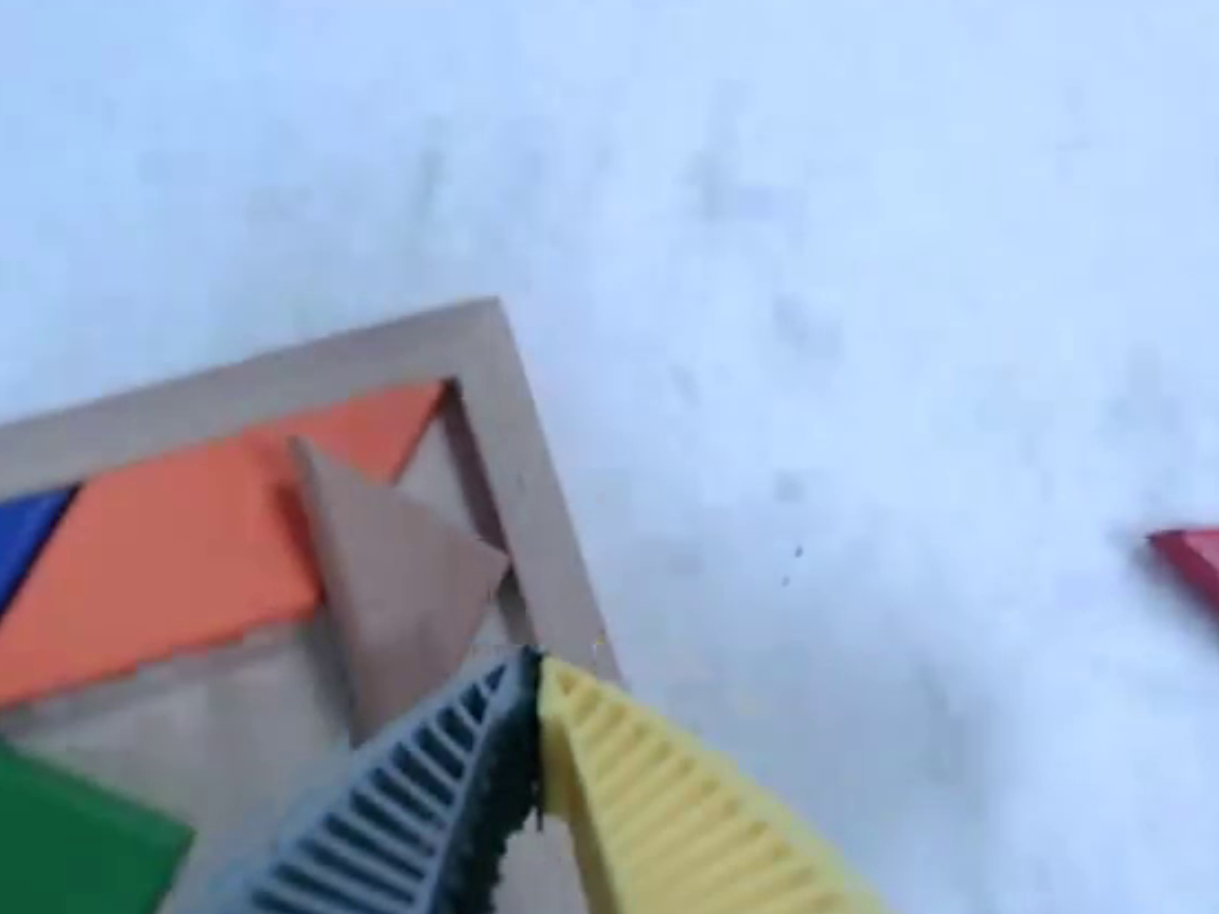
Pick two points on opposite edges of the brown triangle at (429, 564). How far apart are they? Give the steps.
Actual size ≈ 2.6 cm
Opposite edges: (326, 588), (496, 549)
Size in the image = √((496 − 326)² + (588 − 549)²) = 174 px
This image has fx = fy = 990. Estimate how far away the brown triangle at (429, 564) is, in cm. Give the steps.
Distance from the camera = focal length × actual size ÷ size in the image = 990 × 2.6 ÷ 174 = 14.8 cm
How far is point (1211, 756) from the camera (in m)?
0.169
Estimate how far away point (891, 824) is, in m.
0.158
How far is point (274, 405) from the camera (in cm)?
14.2
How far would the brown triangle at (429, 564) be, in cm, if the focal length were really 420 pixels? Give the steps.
Distance from the camera = focal length × actual size ÷ size in the image = 420 × 2.6 ÷ 174 = 6.3 cm
